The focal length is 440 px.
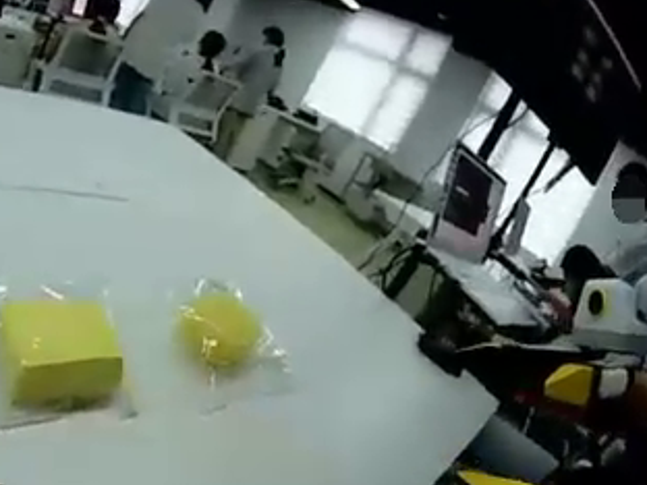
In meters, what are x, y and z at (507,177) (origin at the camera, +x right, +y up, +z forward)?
(2.084, 0.751, 4.608)

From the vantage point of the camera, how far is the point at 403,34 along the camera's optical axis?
525.9 cm

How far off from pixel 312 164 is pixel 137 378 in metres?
4.628

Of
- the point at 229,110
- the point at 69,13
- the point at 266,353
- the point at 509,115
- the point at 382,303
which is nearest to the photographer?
the point at 266,353

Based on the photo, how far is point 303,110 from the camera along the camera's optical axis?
210.47 inches

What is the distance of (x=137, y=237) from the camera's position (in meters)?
0.545

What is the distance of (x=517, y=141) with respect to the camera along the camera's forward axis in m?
4.582

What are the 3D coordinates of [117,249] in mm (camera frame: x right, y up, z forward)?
(-249, -6, 491)

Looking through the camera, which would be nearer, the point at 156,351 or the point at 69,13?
the point at 156,351

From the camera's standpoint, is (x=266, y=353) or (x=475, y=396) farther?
(x=475, y=396)

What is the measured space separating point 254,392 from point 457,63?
539.6 cm

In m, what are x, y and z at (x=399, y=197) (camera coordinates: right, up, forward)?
(0.883, 0.517, 5.026)

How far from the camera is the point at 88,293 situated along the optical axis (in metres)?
0.388

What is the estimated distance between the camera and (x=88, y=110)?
1.004m

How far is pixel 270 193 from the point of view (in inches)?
173.23

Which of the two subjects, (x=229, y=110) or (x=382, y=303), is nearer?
(x=382, y=303)

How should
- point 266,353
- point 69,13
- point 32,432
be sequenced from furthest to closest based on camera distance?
1. point 69,13
2. point 266,353
3. point 32,432

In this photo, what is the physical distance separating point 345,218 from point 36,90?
354.2cm

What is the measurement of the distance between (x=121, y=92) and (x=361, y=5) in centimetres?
405.0

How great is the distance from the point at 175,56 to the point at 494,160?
11.484ft

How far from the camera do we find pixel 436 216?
953mm

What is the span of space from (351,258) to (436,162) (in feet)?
6.210

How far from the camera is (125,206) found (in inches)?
24.01
